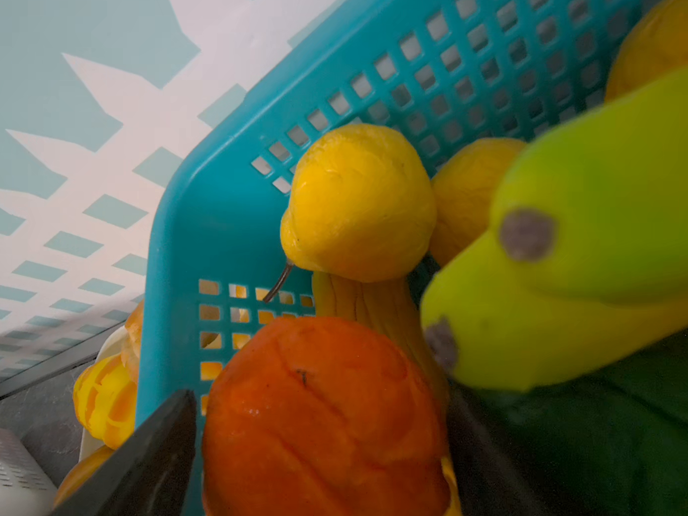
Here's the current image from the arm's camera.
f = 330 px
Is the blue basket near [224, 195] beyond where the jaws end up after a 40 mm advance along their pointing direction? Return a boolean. true
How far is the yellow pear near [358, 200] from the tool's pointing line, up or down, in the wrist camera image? up 45 mm
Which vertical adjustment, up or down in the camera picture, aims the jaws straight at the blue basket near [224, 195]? up
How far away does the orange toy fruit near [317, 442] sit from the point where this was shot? 74 mm
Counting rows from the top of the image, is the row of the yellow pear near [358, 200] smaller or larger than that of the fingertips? smaller
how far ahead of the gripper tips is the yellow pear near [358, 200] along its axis 37 mm
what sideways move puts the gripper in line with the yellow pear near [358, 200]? right 13 mm
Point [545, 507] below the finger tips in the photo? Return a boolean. true
